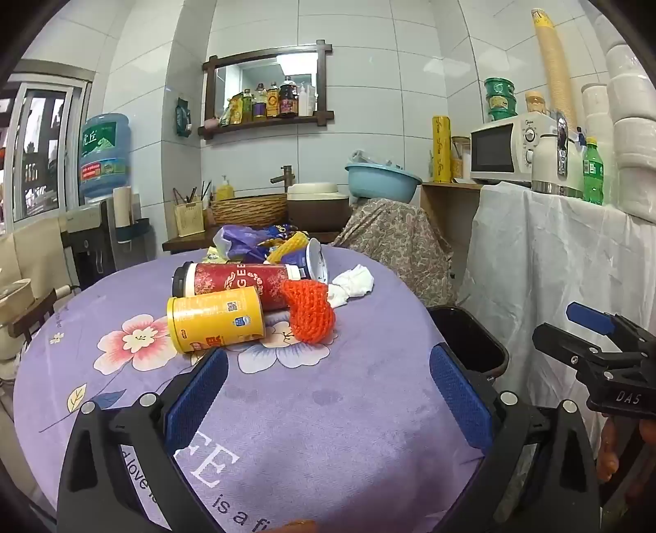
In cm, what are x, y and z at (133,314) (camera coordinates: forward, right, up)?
(33.4, -33.7, -6.8)

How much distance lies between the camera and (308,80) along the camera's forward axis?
109.2 cm

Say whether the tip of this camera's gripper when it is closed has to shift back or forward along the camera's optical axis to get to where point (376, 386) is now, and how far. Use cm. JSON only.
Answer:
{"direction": "forward", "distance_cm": 9.1}

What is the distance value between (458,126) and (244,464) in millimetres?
1543

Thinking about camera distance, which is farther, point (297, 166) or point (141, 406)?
point (297, 166)

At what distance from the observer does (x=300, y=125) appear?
1.191 m

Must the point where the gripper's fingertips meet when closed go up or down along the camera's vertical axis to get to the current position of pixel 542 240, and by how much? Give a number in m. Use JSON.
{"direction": "up", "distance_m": 0.119}

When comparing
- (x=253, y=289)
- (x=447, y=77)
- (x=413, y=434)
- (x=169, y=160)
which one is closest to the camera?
(x=413, y=434)

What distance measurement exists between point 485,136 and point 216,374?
111.8 cm

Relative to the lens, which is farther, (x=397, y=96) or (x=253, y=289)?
(x=397, y=96)

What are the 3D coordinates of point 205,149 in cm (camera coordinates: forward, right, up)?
(120.9, -72.3, 73.4)

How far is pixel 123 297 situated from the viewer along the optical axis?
0.380 metres

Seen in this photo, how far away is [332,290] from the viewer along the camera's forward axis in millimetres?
391

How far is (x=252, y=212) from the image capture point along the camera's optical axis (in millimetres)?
949

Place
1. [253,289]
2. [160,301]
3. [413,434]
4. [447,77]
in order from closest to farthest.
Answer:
1. [413,434]
2. [253,289]
3. [160,301]
4. [447,77]

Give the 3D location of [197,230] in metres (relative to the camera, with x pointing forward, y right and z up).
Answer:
(1.081, -0.635, 0.215)

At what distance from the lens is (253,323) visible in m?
0.268

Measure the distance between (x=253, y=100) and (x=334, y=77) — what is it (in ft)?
1.530

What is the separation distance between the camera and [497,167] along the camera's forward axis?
721 mm

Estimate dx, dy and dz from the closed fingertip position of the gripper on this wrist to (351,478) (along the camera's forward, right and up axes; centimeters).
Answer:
(0.3, 1.6, -10.8)

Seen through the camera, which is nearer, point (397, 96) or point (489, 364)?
point (489, 364)

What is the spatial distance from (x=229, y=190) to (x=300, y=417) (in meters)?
1.323

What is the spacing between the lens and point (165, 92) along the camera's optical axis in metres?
0.749

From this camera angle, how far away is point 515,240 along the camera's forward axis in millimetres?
550

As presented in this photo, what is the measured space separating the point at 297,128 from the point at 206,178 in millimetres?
596

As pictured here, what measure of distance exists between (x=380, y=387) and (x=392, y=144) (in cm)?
134.4

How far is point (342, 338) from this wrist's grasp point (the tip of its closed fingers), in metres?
0.174
